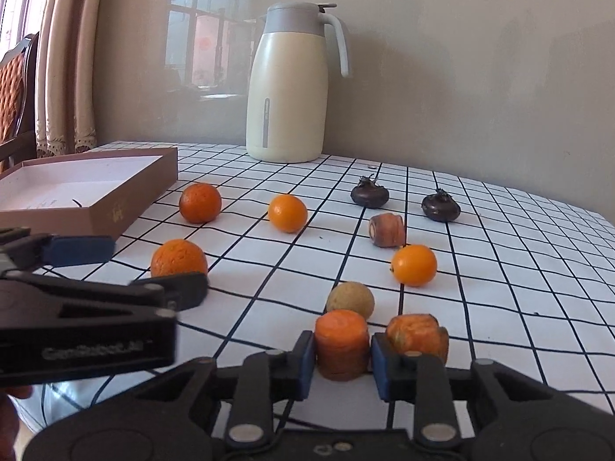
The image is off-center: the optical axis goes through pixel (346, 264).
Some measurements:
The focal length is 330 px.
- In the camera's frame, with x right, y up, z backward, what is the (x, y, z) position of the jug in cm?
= (-8.7, 24.1, -45.5)
